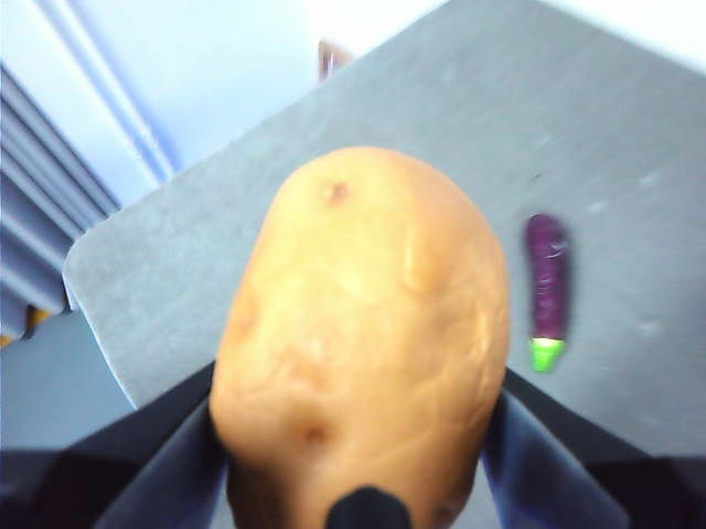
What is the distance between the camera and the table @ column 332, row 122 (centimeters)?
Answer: 67.6cm
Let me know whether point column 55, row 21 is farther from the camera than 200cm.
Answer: no
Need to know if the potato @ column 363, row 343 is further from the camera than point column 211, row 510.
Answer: no
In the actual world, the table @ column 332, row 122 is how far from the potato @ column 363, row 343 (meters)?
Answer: 0.633m
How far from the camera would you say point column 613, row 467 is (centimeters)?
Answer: 7.5cm
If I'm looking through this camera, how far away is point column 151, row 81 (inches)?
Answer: 43.9in
